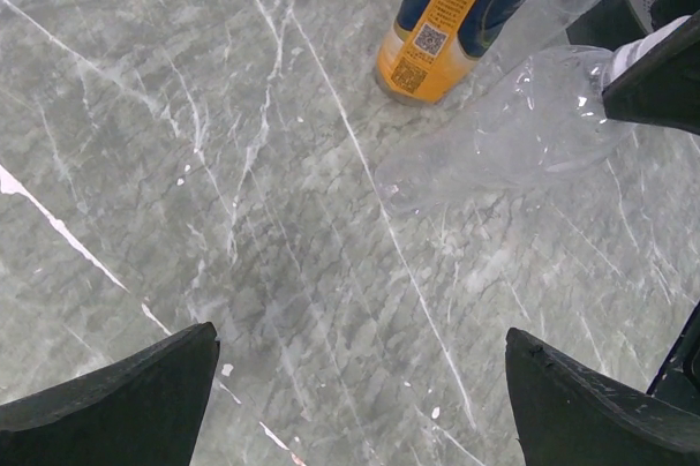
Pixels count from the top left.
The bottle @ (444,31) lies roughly 24cm from the fingertips.
